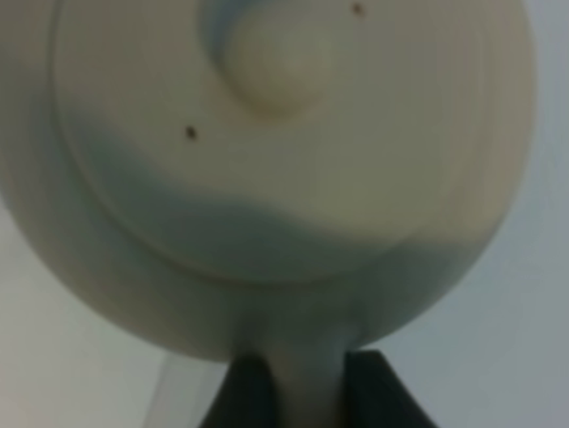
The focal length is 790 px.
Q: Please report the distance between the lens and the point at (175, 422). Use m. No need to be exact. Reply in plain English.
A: The camera sees the point at (175, 422) at a depth of 0.41 m.
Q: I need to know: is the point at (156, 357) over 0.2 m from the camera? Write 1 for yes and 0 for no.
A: 1
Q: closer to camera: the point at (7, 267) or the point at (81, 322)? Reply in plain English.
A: Between the point at (81, 322) and the point at (7, 267), the nearer to the camera turns out to be the point at (7, 267).
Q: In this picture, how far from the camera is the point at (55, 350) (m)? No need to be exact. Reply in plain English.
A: The estimated depth of the point at (55, 350) from the camera is 0.29 m.
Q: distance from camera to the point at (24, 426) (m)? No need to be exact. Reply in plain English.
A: Along the camera's viewing axis, the point at (24, 426) is 0.30 m out.
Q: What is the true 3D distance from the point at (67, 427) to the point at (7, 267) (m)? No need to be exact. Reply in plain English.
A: The distance of the point at (67, 427) from the point at (7, 267) is about 0.09 m.
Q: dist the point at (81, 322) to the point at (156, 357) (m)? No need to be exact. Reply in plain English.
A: Straight-line distance, the point at (81, 322) to the point at (156, 357): 0.07 m.
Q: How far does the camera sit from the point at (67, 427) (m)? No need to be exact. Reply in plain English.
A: In this image, the depth of the point at (67, 427) is roughly 0.32 m.
